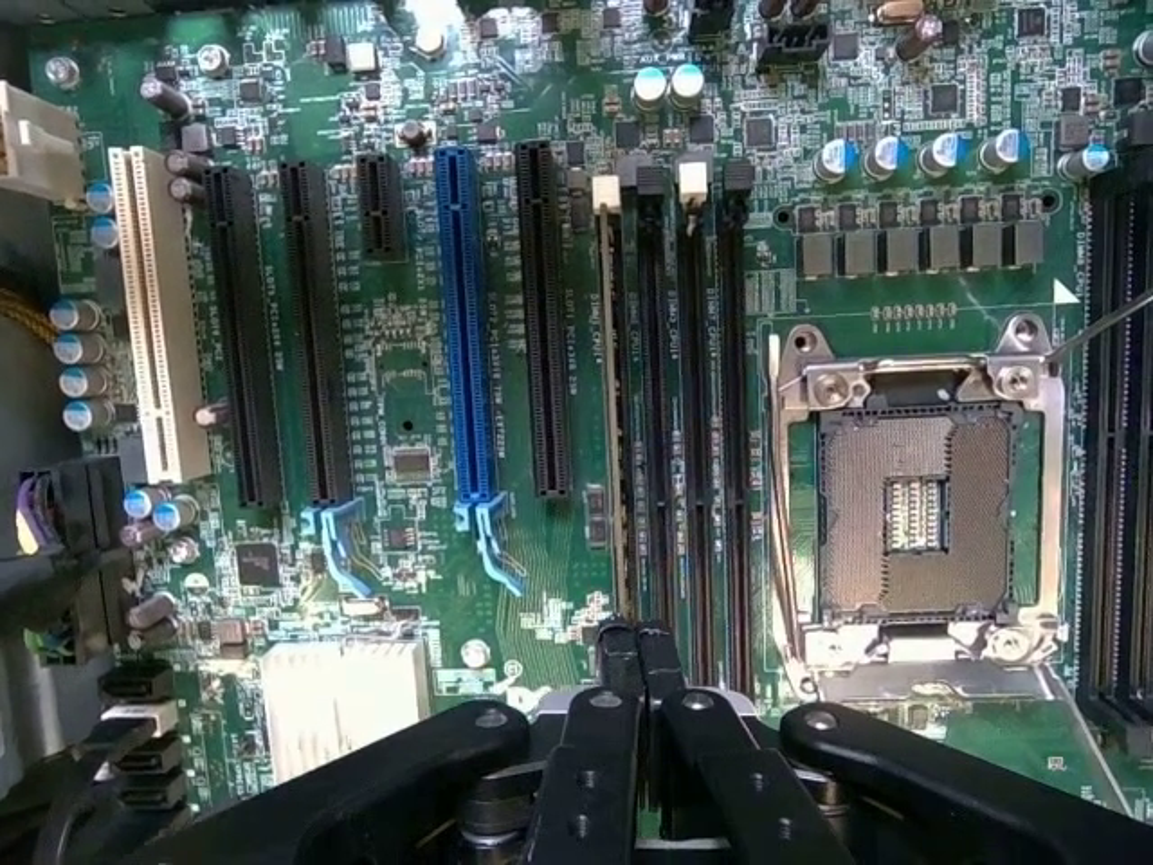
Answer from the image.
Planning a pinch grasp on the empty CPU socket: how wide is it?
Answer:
4.8 cm
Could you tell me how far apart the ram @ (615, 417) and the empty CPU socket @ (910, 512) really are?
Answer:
8.2 cm
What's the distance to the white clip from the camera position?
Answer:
16.5 cm
